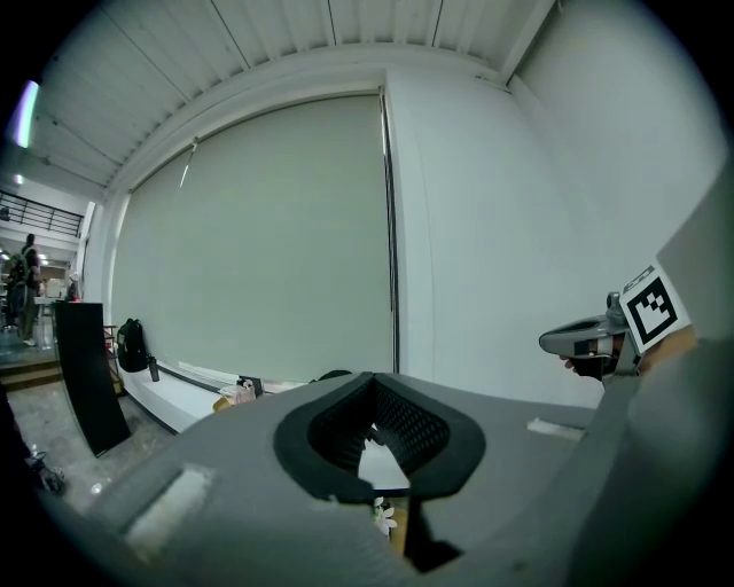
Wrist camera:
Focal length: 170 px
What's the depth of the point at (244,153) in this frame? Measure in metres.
0.873 metres
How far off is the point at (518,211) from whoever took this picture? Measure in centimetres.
59.6 centimetres
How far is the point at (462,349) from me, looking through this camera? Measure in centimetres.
59.2 centimetres
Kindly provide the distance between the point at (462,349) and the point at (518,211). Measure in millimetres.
664 millimetres
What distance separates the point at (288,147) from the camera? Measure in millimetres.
859 millimetres
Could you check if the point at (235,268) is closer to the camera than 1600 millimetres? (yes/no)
yes
